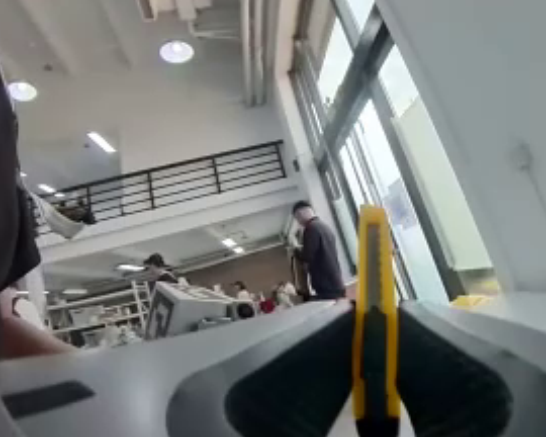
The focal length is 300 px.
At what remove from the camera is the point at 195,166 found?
577.2 centimetres

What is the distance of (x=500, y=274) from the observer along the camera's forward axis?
1.076m

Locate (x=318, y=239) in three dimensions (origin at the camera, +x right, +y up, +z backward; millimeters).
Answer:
(396, -195, -2759)

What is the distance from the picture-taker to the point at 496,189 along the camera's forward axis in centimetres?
98.5

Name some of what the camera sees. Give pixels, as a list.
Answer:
- knife (373, 322)

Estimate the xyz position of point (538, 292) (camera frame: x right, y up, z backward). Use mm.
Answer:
(968, -342, -889)

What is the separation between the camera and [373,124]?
2.583 metres

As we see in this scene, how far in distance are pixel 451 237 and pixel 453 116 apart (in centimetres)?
111.7

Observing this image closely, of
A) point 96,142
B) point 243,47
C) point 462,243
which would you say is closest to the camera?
point 462,243

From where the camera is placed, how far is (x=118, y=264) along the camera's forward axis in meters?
7.131

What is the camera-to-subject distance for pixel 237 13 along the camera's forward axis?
439.9cm

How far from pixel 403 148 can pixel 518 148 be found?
54.15 inches

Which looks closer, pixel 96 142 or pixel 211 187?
pixel 211 187

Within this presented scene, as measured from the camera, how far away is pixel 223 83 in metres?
5.881

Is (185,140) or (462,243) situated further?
(185,140)

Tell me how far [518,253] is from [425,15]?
3.736 ft

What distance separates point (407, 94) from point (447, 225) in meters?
1.011

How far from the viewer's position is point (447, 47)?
988 mm
